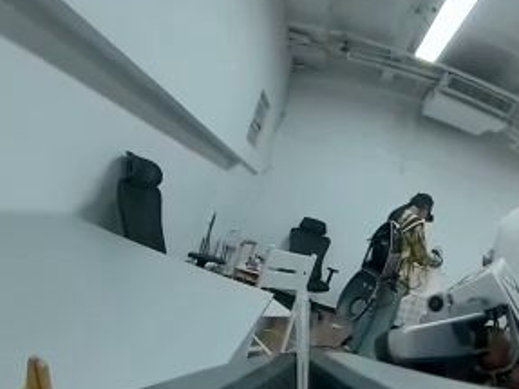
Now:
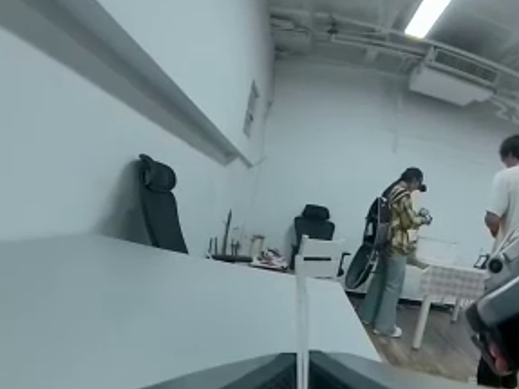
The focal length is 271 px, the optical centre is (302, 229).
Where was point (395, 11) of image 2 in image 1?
[410, 34]
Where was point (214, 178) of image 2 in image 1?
[214, 181]
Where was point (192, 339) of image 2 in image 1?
[80, 308]
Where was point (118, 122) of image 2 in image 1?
[109, 121]
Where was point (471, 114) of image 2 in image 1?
[485, 145]
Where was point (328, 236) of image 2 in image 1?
[320, 251]
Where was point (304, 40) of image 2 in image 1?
[320, 56]
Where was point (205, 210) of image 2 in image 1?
[193, 211]
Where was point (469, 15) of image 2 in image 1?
[483, 41]
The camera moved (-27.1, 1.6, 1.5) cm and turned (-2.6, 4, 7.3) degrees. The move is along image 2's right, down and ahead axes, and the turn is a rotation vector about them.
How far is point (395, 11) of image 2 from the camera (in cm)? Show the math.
In image 1: (410, 34)
Lens distortion: too large to triangulate
Depth ~ 223.2 cm
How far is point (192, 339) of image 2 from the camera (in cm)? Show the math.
In image 1: (80, 308)
Lens distortion: too large to triangulate
Depth ~ 40.5 cm
